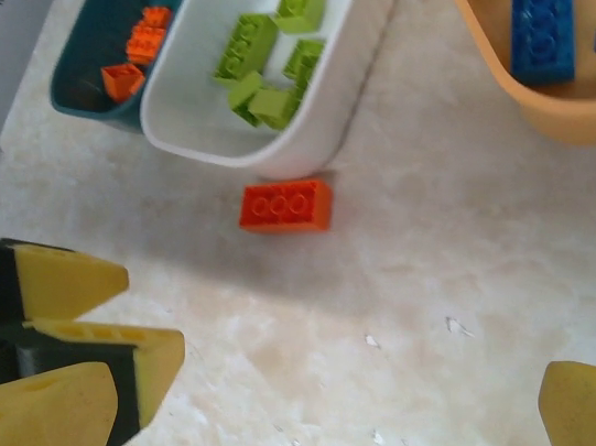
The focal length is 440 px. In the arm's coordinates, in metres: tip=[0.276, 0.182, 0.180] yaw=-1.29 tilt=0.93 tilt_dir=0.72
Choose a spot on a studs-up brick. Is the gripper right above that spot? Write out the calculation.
Studs-up brick: at (296, 205)
Going straight down, the gripper lands at: (480, 381)
Gap right in the image ~ -0.104 m
Gap up in the image ~ 0.115 m
Image right, in the arm's axes = (cos(yaw), sin(yaw)) = (cos(-1.29), sin(-1.29)) = (0.277, -0.961)
Image up, in the arm's axes = (-sin(yaw), cos(yaw)) = (0.961, 0.277)
Move = gap right * image right + gap up * image up = -0.104 * (0.277, -0.961) + 0.115 * (0.961, 0.277) = (0.082, 0.132) m
Target = tip + move = (0.276, 0.182) + (0.082, 0.132) = (0.358, 0.314) m
Length of the move = sqrt(0.082**2 + 0.132**2) = 0.155 m
Lined up (within 0.02 m)? 0.155 >= 0.02, so no
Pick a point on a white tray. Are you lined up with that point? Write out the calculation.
White tray: at (188, 121)
Going straight down, the gripper lands at: (480, 381)
Gap right in the image ~ -0.206 m
Gap up in the image ~ 0.209 m
Image right, in the arm's axes = (cos(yaw), sin(yaw)) = (cos(-1.29), sin(-1.29)) = (0.277, -0.961)
Image up, in the arm's axes = (-sin(yaw), cos(yaw)) = (0.961, 0.277)
Move = gap right * image right + gap up * image up = -0.206 * (0.277, -0.961) + 0.209 * (0.961, 0.277) = (0.144, 0.256) m
Target = tip + move = (0.276, 0.182) + (0.144, 0.256) = (0.420, 0.438) m
Length of the move = sqrt(0.144**2 + 0.256**2) = 0.294 m
Lined up (within 0.02 m)? 0.294 >= 0.02, so no
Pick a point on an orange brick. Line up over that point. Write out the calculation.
Orange brick: at (122, 77)
Going straight down, the gripper lands at: (480, 381)
Gap right in the image ~ -0.305 m
Gap up in the image ~ 0.292 m
Image right, in the arm's axes = (cos(yaw), sin(yaw)) = (cos(-1.29), sin(-1.29)) = (0.277, -0.961)
Image up, in the arm's axes = (-sin(yaw), cos(yaw)) = (0.961, 0.277)
Move = gap right * image right + gap up * image up = -0.305 * (0.277, -0.961) + 0.292 * (0.961, 0.277) = (0.196, 0.374) m
Target = tip + move = (0.276, 0.182) + (0.196, 0.374) = (0.472, 0.556) m
Length of the move = sqrt(0.196**2 + 0.374**2) = 0.422 m
Lined up to begin with (within 0.02 m)? 0.422 >= 0.02, so no
